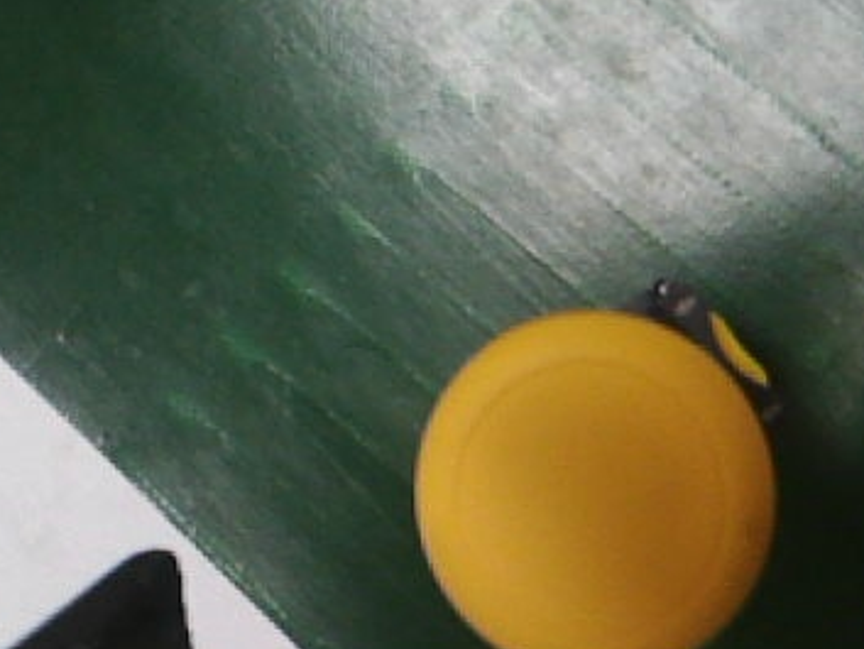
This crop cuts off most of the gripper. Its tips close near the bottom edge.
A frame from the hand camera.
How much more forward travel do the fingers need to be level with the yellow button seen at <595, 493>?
0.016 metres

